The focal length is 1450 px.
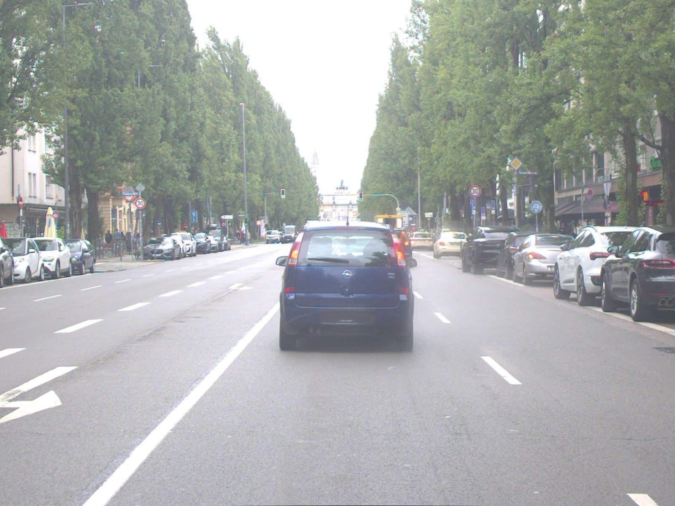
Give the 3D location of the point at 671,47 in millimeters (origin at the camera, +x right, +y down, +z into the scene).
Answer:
(8559, -5250, 36987)

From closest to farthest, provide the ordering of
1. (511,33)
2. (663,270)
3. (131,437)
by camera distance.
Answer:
(131,437), (663,270), (511,33)

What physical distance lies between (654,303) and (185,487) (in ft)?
53.0

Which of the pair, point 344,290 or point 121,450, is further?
point 344,290

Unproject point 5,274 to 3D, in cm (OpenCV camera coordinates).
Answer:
(-997, 64, 4354)

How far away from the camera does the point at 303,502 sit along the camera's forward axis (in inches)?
316

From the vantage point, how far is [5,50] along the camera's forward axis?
194ft

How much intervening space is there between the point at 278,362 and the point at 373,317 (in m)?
1.35

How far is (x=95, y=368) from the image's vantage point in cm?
1551

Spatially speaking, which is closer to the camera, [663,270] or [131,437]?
[131,437]

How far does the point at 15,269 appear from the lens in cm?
4405

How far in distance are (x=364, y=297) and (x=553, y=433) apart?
6387 mm

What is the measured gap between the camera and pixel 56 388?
45.2ft

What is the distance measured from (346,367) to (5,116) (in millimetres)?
43606

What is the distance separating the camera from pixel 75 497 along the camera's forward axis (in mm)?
8117

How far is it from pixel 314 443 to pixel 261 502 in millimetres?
2381

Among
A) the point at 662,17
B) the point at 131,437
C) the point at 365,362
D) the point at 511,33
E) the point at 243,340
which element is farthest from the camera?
the point at 511,33

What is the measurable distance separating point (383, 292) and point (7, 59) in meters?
41.6

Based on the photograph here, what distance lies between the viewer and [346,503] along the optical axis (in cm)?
806

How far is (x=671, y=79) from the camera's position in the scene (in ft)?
128

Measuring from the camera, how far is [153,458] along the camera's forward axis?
31.1ft

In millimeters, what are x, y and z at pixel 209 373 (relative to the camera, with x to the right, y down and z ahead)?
(-1338, 1255, 15170)

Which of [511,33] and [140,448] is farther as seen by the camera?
[511,33]
